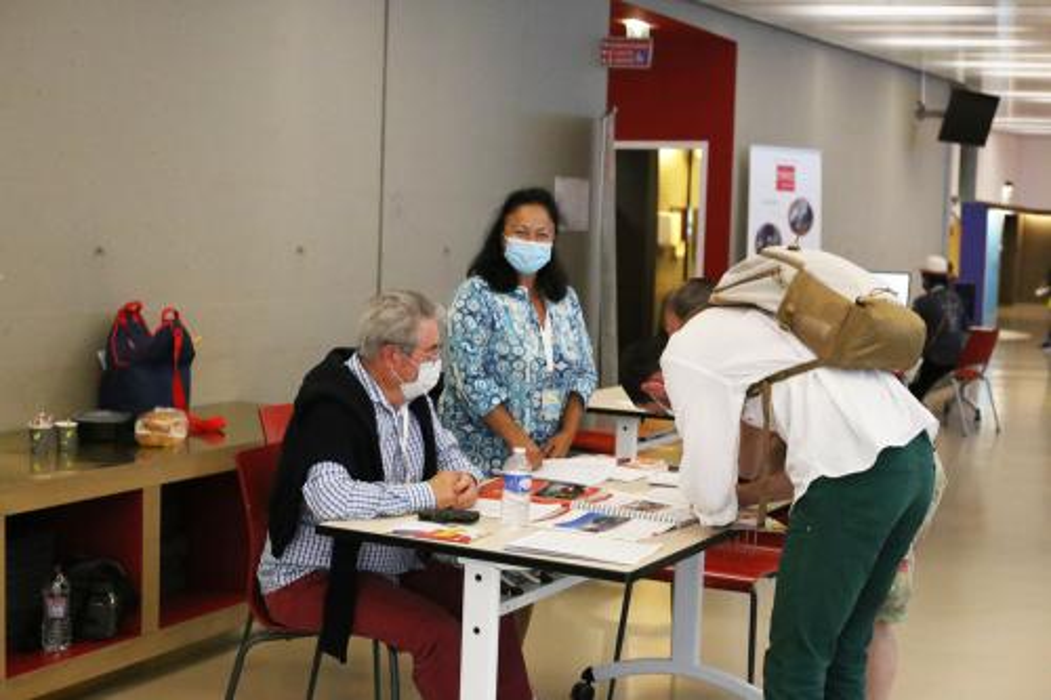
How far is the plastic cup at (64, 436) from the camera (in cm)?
491.0
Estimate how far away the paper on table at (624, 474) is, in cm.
446.3
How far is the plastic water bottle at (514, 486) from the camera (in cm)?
369.1
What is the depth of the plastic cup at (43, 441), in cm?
481.2
